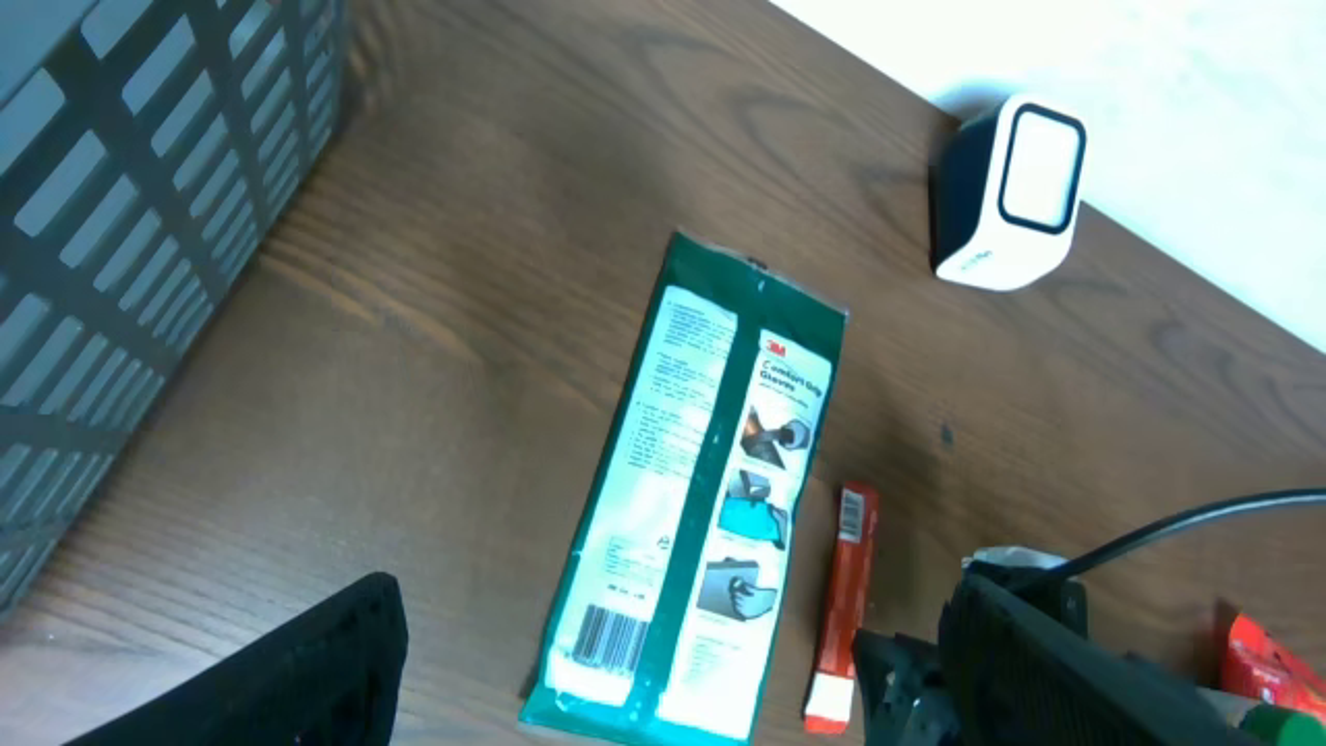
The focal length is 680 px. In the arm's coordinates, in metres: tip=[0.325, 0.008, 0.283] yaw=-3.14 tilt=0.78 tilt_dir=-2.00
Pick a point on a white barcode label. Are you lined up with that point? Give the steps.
White barcode label: at (610, 641)
Spot straight below the gripper: (454, 554)
Gap right in the image: about 0.084 m
Gap up in the image: about -0.045 m
Image right, in the arm's axes = (cos(yaw), sin(yaw)) = (cos(-3.14), sin(-3.14)) = (-1.000, -0.002)
Image up, in the arm's axes = (-sin(yaw), cos(yaw)) = (0.002, -1.000)
Move = gap right * image right + gap up * image up = 0.084 * (-1.000, -0.002) + (-0.045) * (0.002, -1.000) = (-0.084, 0.045) m
Goal = tip + move = (0.325, 0.008) + (-0.084, 0.045) = (0.241, 0.053) m
Distance to move = sqrt((-0.084)^2 + 0.045^2) = 0.095 m
Lined up (within 0.02 m)? 0.095 >= 0.02, so no
